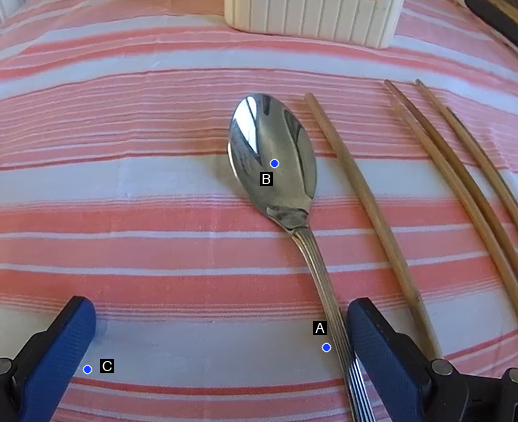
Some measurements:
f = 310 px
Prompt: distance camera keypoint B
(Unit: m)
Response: 0.134 meters

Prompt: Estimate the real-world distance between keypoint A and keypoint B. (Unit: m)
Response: 0.078 meters

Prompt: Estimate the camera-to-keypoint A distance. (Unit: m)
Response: 0.105 meters

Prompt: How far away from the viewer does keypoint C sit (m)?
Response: 0.090 meters

